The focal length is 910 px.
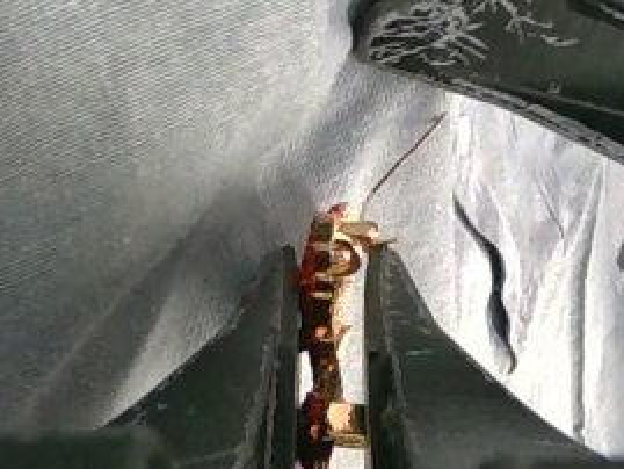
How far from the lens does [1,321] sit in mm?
112

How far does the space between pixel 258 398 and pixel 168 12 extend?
6.1 cm

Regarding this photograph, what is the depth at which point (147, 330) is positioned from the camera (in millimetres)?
138

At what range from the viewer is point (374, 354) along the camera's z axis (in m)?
0.099

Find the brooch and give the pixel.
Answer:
[328,393]

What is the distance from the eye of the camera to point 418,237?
22.5 cm

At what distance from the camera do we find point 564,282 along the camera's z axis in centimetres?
41.7

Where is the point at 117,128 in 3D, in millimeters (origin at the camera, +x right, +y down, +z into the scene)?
(-26, -14, 122)

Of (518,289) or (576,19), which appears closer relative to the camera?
(576,19)

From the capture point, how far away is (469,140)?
0.250 metres

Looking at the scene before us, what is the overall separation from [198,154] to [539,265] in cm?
25.2

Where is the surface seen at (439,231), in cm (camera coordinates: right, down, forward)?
(3.3, -0.1, 23.5)

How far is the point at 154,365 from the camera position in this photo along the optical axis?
14.1 centimetres

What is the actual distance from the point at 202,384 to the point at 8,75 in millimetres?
43

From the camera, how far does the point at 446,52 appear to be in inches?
5.99

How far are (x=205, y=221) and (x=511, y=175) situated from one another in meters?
0.177

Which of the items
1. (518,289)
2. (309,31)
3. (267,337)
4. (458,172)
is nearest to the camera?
(267,337)

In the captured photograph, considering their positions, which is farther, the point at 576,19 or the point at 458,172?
the point at 458,172
